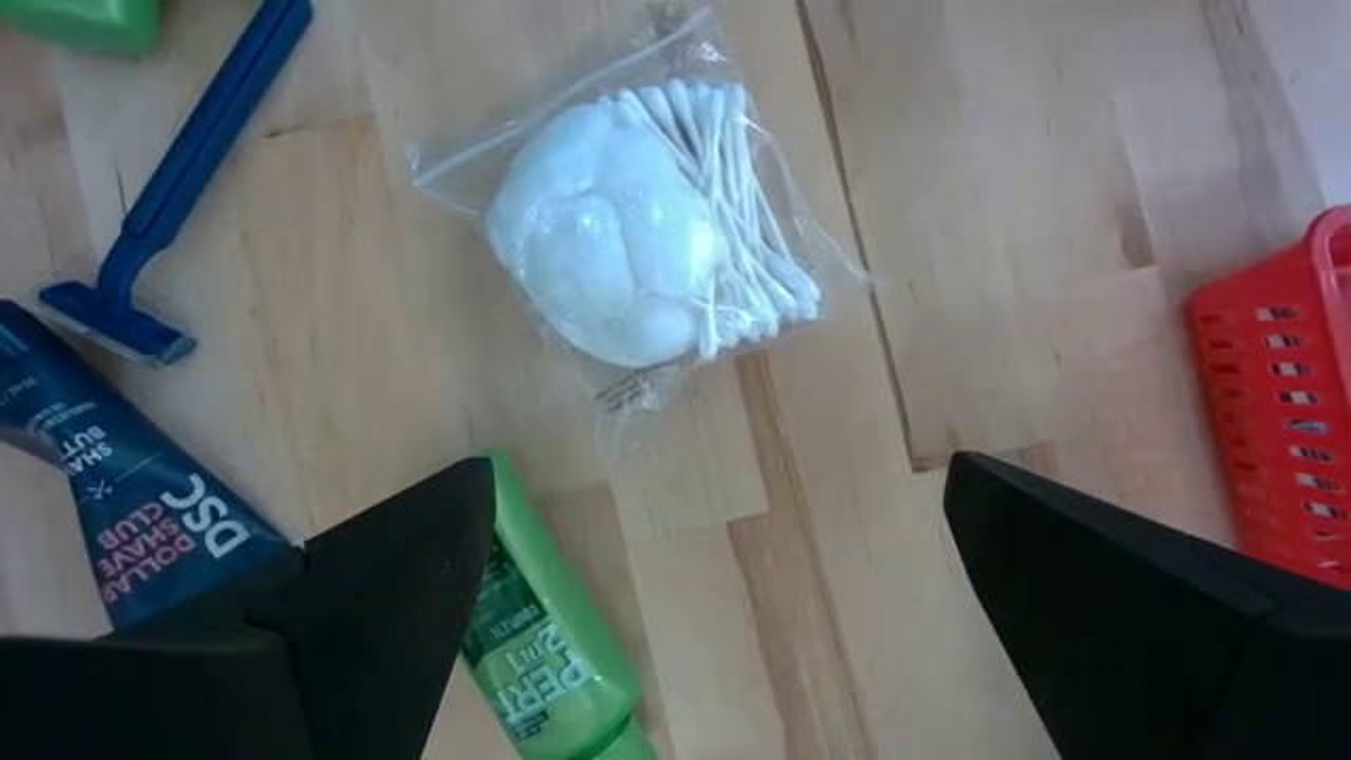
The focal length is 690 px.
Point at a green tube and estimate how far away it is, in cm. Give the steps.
Location: (537, 632)
Opposite edges: (469, 668), (590, 595)
Size in pixels = √((590 − 469)² + (668 − 595)²) = 141 px
Physical size ≈ 3.5 cm
Distance from the camera = focal length × physical size / size in pixels = 690 × 3.5 / 141 = 17.1 cm
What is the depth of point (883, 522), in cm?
20.1
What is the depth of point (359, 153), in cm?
20.3
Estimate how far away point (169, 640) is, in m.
0.051
